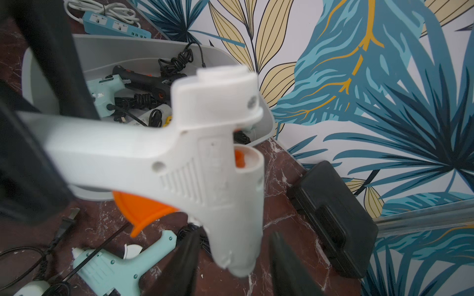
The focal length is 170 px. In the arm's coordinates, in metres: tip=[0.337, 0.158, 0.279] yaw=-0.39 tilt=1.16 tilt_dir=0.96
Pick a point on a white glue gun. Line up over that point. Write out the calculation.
White glue gun: at (171, 164)
Where the gripper would land: (234, 240)
Gap right in the image ~ -0.046 m
Gap up in the image ~ 0.014 m
Image right, in the arm's axes = (cos(yaw), sin(yaw)) = (cos(-0.39), sin(-0.39)) = (0.925, -0.380)
Image up, in the arm's axes = (-sin(yaw), cos(yaw)) = (0.380, 0.925)
Move = gap right * image right + gap up * image up = -0.046 * (0.925, -0.380) + 0.014 * (0.380, 0.925) = (-0.037, 0.030) m
Goal = tip + move = (0.337, 0.158) + (-0.037, 0.030) = (0.300, 0.188) m
Distance to move = sqrt((-0.037)**2 + 0.030**2) = 0.048 m
Already lined up (within 0.02 m)? 0.048 >= 0.02, so no
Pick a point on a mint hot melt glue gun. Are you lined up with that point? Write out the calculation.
Mint hot melt glue gun: at (109, 272)
Where the gripper would land: (234, 240)
Gap right in the image ~ -0.073 m
Gap up in the image ~ -0.012 m
Image right, in the arm's axes = (cos(yaw), sin(yaw)) = (cos(-0.39), sin(-0.39)) = (0.925, -0.380)
Image up, in the arm's axes = (-sin(yaw), cos(yaw)) = (0.380, 0.925)
Move = gap right * image right + gap up * image up = -0.073 * (0.925, -0.380) + (-0.012) * (0.380, 0.925) = (-0.072, 0.017) m
Goal = tip + move = (0.337, 0.158) + (-0.072, 0.017) = (0.265, 0.175) m
Distance to move = sqrt((-0.072)**2 + 0.017**2) = 0.074 m
Lined up (within 0.02 m)? 0.074 >= 0.02, so no
